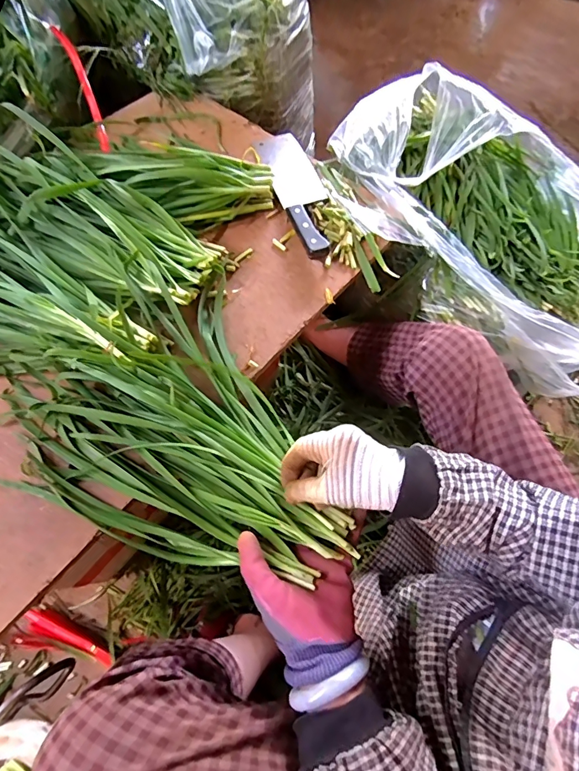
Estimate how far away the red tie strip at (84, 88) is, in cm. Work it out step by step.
Edge pixels: (56, 25), (108, 152)
True size ≈ 20.1 cm
Apparent size = √((108 - 56)² + (152 - 25)²) = 137 px
Focal length ≈ 410 px
Depth = focal length × true size / apparent size = 410 × 20.1 / 137 = 60.2 cm
